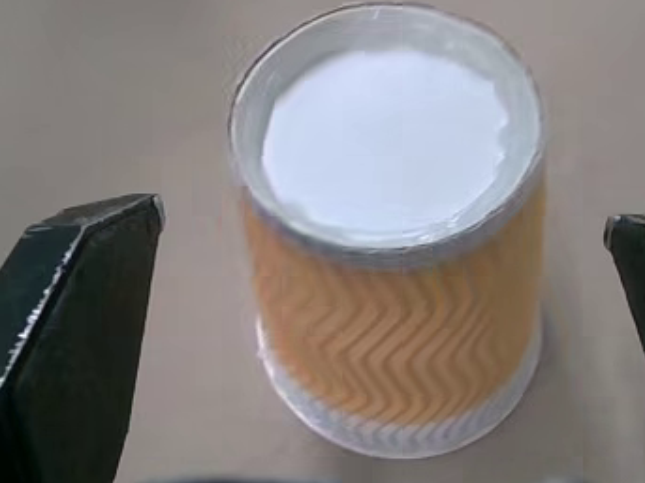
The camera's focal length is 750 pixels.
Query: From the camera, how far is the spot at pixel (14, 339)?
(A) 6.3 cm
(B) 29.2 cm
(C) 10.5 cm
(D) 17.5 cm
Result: A
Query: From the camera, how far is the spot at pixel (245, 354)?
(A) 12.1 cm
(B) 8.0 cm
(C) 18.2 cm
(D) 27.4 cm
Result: C
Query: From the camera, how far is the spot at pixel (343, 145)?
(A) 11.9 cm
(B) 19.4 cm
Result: A
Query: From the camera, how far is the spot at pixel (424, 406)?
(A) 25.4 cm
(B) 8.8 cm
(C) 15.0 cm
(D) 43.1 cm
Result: C
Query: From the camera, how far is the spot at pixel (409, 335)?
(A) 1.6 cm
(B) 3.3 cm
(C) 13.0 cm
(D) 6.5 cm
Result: C
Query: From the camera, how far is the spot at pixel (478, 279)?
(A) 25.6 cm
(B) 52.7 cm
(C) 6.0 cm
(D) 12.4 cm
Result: D
